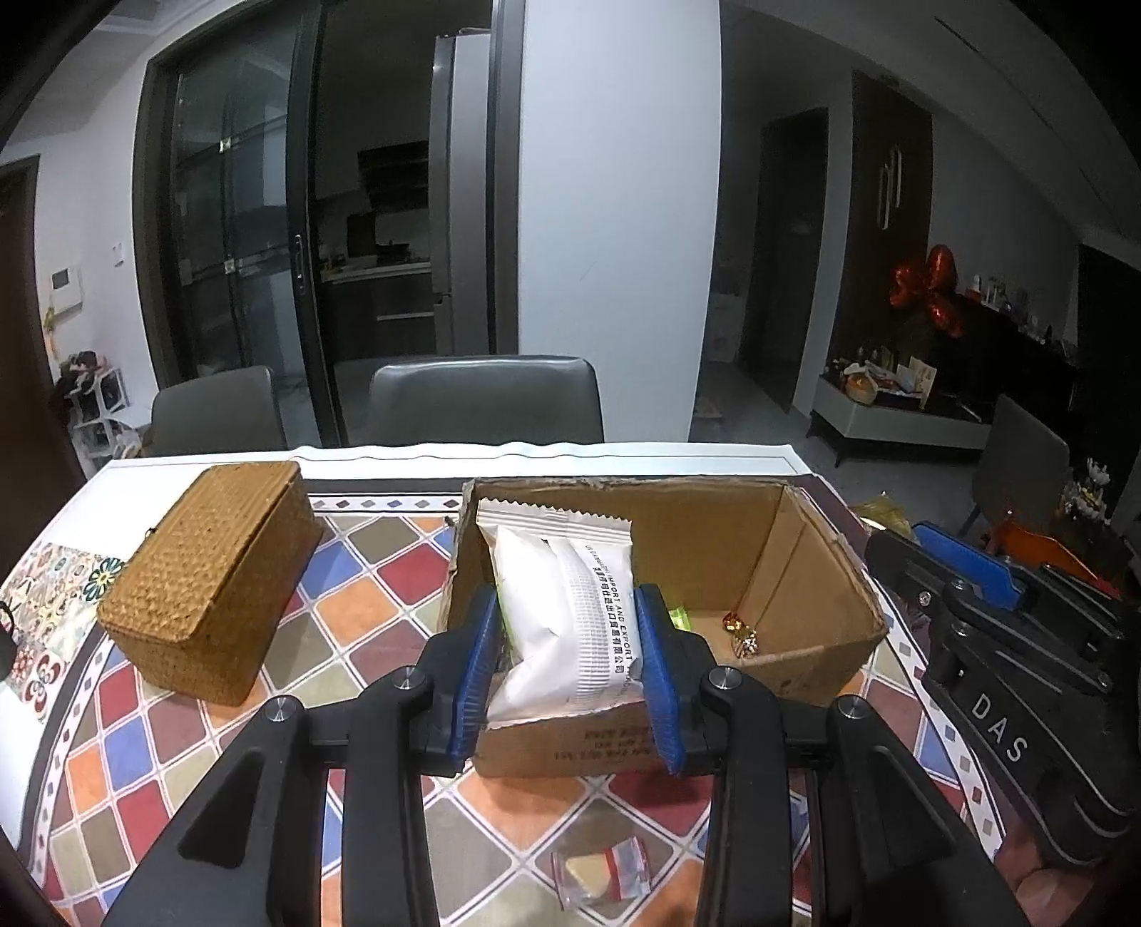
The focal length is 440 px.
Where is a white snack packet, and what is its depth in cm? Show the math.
Location: (563, 607)
Edge pixels: (502, 615), (636, 611)
Apparent span = √((636 − 502)² + (615 − 611)²) = 134 px
Real span ≈ 3.3 cm
Depth = focal length × real span / apparent span = 440 × 3.3 / 134 = 10.8 cm
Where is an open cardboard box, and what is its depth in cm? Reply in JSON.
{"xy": [806, 562], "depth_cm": 26.9}
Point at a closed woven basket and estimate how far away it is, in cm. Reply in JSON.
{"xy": [207, 578], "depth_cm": 26.3}
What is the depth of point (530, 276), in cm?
118.5
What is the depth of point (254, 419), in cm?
68.5
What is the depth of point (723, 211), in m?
2.791
